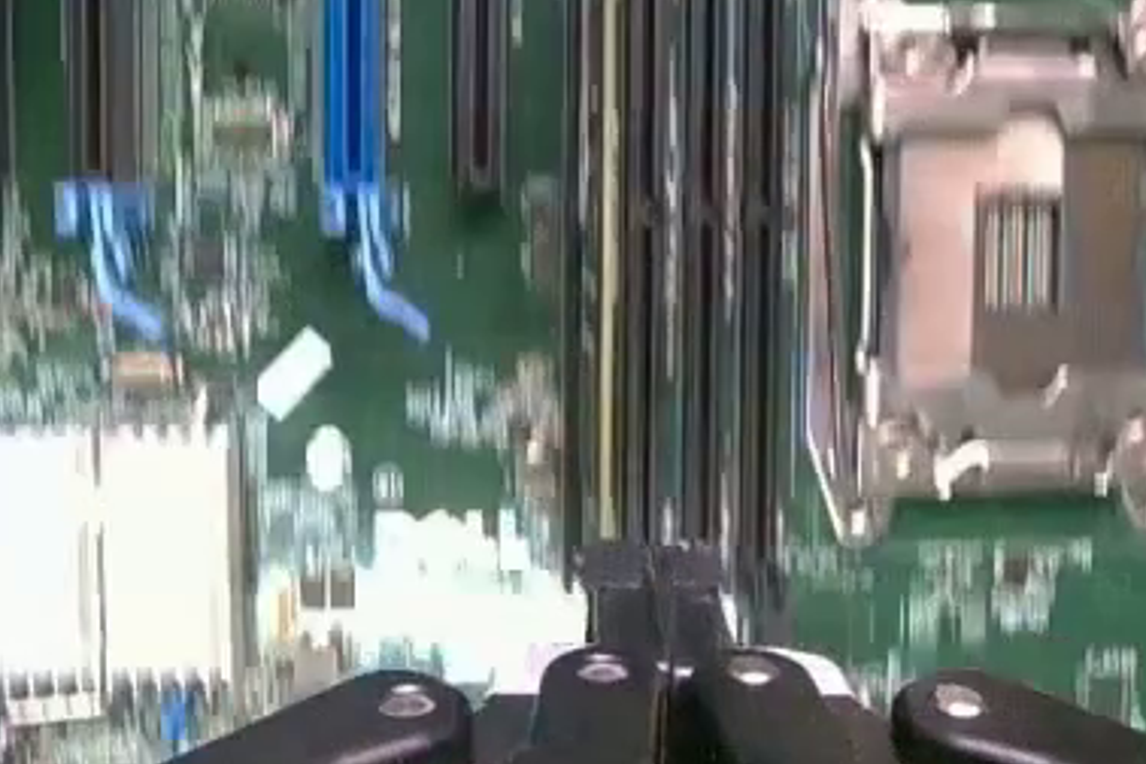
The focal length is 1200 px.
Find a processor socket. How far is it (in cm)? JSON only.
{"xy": [1017, 298], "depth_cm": 21.1}
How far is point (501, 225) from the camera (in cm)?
20.5
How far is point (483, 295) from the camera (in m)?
0.205
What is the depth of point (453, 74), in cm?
20.1
